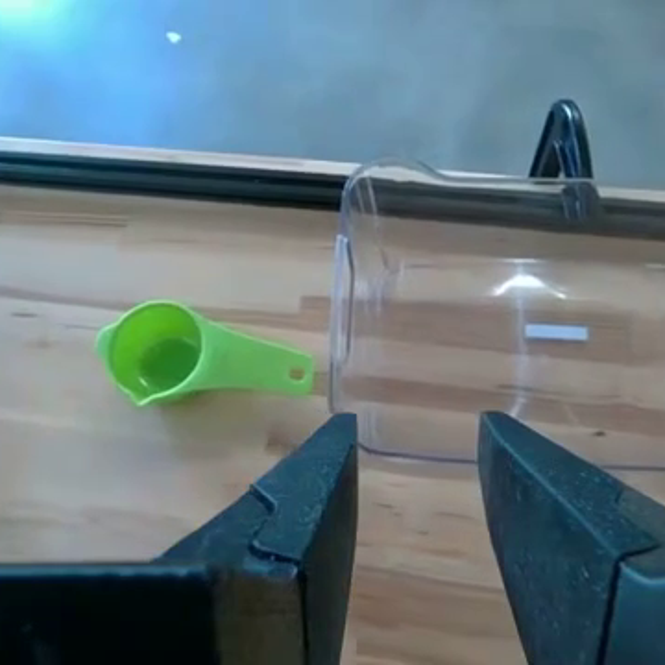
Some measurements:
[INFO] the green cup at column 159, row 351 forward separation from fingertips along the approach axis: 11.1 inches
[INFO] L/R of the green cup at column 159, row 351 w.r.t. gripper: left
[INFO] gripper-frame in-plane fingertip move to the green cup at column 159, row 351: left by 6.0 inches and down by 3.9 inches
